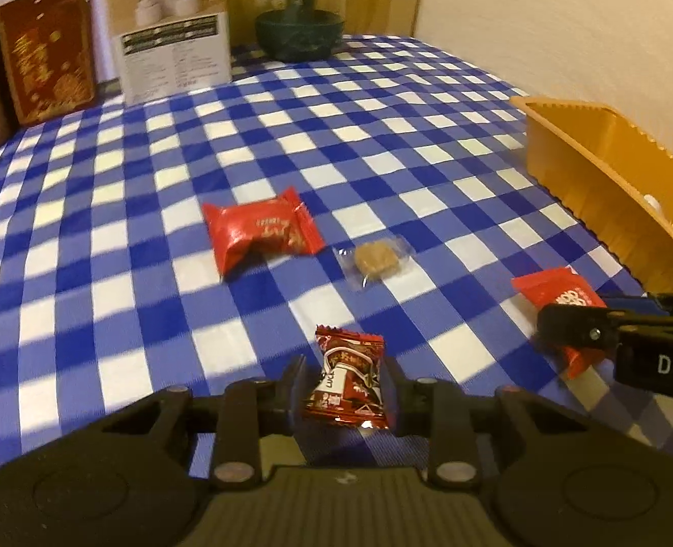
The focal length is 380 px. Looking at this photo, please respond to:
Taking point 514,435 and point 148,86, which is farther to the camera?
point 148,86

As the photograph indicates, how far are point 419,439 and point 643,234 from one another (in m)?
0.220

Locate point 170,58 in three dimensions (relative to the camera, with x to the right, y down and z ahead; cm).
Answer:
(-19.0, -24.3, 35.1)

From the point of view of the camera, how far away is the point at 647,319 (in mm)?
106

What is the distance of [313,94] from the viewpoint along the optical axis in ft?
1.284

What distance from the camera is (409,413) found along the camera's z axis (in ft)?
0.318

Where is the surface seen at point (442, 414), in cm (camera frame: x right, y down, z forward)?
(2.5, 3.3, 8.2)

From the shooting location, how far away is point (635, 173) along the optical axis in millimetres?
330

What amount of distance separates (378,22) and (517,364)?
0.656 m

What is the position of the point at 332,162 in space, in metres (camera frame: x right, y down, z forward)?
(-0.003, -0.090, 0.299)

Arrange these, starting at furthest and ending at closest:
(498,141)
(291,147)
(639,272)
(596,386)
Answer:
(498,141) > (291,147) > (639,272) > (596,386)

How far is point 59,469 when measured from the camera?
5.0 centimetres

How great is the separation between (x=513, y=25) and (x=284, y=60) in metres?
0.360

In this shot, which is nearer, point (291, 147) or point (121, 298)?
point (121, 298)

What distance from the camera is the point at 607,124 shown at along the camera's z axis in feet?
1.128

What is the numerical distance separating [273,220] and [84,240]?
140mm

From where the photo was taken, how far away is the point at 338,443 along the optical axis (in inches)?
6.14

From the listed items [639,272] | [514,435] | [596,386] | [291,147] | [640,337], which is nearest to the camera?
[514,435]

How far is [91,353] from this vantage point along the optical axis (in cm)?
16.9

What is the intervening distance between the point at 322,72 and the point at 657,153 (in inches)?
16.90

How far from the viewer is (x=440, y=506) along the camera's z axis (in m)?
0.051

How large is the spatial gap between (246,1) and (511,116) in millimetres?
417
